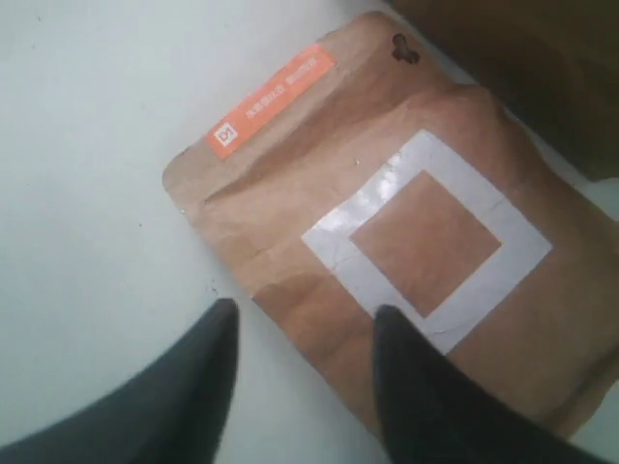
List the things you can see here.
brown pouch, two dark gripper fingers, pale surface, dark brown object in the corner
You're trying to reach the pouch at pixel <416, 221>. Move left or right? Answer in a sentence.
Aligning the TCP with the pouch at pixel <416, 221> requires a shift to the right.
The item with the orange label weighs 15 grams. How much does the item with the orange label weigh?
It weighs 15 grams.
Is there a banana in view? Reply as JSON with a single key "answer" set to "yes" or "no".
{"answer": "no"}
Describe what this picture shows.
A brown paper pouch with a white square outline and an orange label lies on a pale surface, with two blurred dark gripper fingers at the bottom edge.
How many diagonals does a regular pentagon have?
A regular pentagon has five diagonals.
